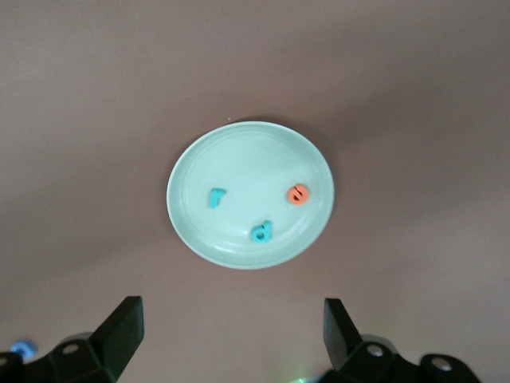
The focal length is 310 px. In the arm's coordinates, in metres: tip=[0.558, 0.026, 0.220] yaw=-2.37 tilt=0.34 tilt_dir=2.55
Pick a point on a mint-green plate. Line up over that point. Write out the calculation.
Mint-green plate: at (253, 159)
Where the gripper would land: (231, 162)
Offset right in the image ≈ 0.025 m
Offset up in the image ≈ 0.002 m
Image right, in the arm's axes = (cos(yaw), sin(yaw)) = (cos(-2.37), sin(-2.37)) = (-0.717, -0.697)
Image up, in the arm's axes = (-sin(yaw), cos(yaw)) = (0.697, -0.717)
Move = offset right · image right + offset up · image up = 0.025 · (-0.717, -0.697) + 0.002 · (0.697, -0.717) = (-0.017, -0.019) m
New position = tip + move = (0.558, 0.026) + (-0.017, -0.019) = (0.541, 0.007) m
Length of the move = √((-0.017)² + (-0.019)²) = 0.025 m
Lined up before moving (within 0.02 m)? 0.025 ≥ 0.02, so no
